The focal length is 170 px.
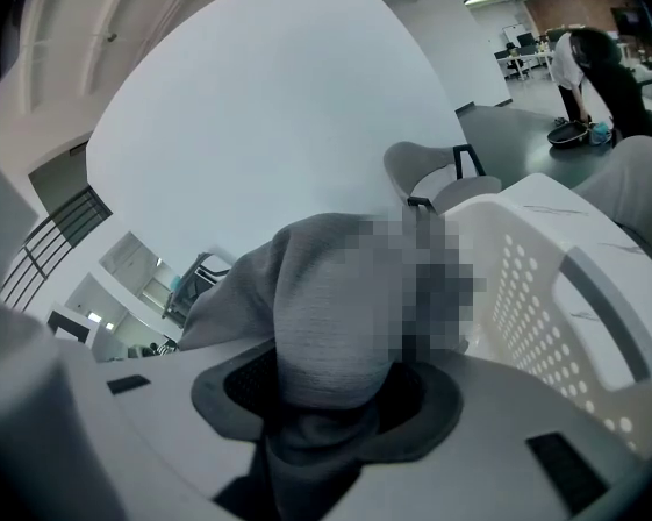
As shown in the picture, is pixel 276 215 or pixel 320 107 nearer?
pixel 320 107

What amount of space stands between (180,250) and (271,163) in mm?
1879

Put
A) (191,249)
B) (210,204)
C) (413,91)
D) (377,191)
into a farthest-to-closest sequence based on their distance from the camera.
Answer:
1. (191,249)
2. (210,204)
3. (377,191)
4. (413,91)

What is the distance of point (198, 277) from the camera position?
147.1cm

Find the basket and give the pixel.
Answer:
(561, 288)

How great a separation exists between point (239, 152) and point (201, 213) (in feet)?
2.687

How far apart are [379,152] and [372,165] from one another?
9.5cm

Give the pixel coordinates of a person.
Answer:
[590, 68]

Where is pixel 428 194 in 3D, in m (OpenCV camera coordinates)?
(0.681, -0.428, 1.012)

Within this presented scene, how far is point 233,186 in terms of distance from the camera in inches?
49.42

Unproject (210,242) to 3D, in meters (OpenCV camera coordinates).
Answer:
(-1.292, -0.185, 1.757)

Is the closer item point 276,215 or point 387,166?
point 387,166

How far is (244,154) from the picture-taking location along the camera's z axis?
105.9 cm

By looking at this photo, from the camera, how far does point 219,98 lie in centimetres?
77.6

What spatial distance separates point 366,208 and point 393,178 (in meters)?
0.442

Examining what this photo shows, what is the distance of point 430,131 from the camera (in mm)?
816

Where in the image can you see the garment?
[330, 301]

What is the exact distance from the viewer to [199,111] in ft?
2.719

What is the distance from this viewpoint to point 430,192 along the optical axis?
100.5 centimetres

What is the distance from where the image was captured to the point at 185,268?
2.241 m
